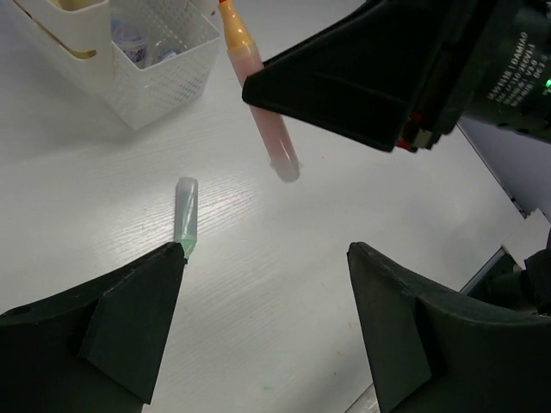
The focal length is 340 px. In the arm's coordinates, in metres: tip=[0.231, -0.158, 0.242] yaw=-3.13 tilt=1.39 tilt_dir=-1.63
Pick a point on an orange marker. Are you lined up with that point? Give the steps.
Orange marker: pixel (244, 53)
Going straight down, the gripper lands at: (182, 325)
Gap right in the picture ≈ -0.022 m, after correcting for the viewing angle (in raw pixels, the point is right of the landing spot)
Gap up in the picture ≈ 0.087 m
Picture right, in the arm's axes = (cos(yaw), sin(yaw)) = (cos(-3.13), sin(-3.13)) = (-1.000, -0.012)
Picture up, in the arm's axes = (-sin(yaw), cos(yaw)) = (0.012, -1.000)
Move = gap right × picture right + gap up × picture up = -0.022 × (-1.000, -0.012) + 0.087 × (0.012, -1.000) = (0.023, -0.087) m
New position = tip + move = (0.231, -0.158) + (0.023, -0.087) = (0.254, -0.245) m
Distance to move = √(0.023² + (-0.087)²) = 0.090 m
Lined up (within 0.02 m)? 0.090 ≥ 0.02, so no
